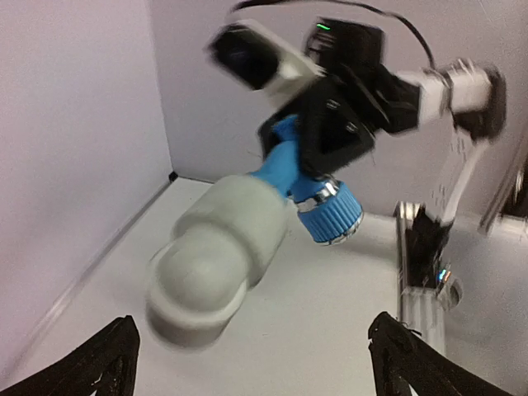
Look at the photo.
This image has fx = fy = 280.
Prompt: What planar nudge makes the fingers point straight at the white fitting at x=229, y=234? Answer in a sentence.
Response: Lining up the fingers on the white fitting at x=229, y=234 means moving them 10 mm to the left and 35 mm up.

Prompt: How far must the end effector move forward until its tips are level with the white fitting at x=229, y=234? Answer in a sentence.
Response: Only counting the approach direction, the white fitting at x=229, y=234 is forward of the fingertip plane by 15 mm.

